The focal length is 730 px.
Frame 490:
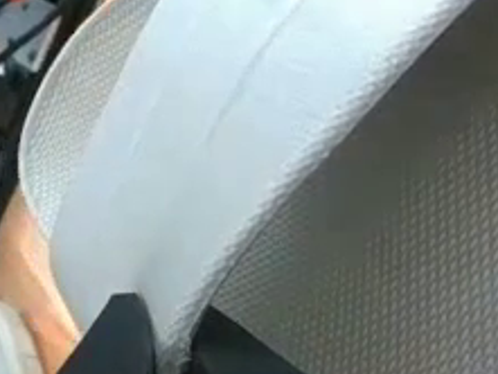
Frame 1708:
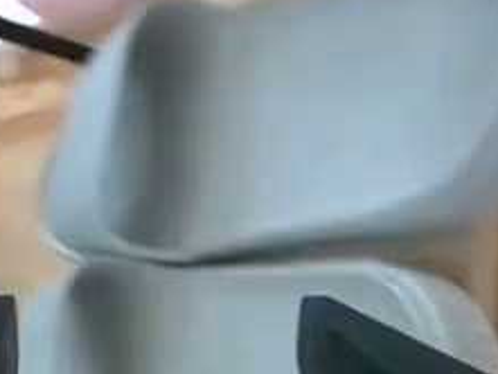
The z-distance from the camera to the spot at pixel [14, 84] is 621 mm.
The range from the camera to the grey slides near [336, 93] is 232 mm.
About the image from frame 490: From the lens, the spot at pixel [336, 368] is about 148 mm away.
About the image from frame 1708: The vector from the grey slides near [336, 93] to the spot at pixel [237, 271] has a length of 66 mm.
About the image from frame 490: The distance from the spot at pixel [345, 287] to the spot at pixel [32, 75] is 437 mm.
